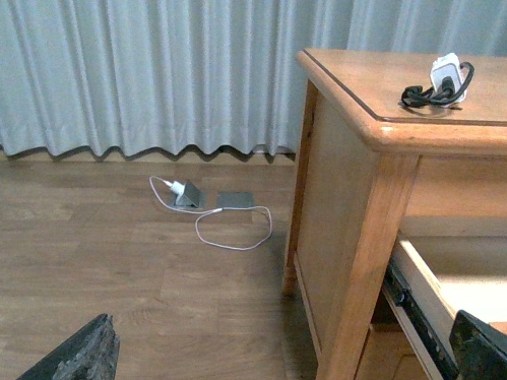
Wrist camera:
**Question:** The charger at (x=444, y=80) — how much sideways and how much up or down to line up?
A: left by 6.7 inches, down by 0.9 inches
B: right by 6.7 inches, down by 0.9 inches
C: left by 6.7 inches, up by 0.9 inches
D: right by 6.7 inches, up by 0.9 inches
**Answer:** D: right by 6.7 inches, up by 0.9 inches

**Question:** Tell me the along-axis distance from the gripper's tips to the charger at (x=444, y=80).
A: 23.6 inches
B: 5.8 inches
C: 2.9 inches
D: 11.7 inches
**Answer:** D: 11.7 inches

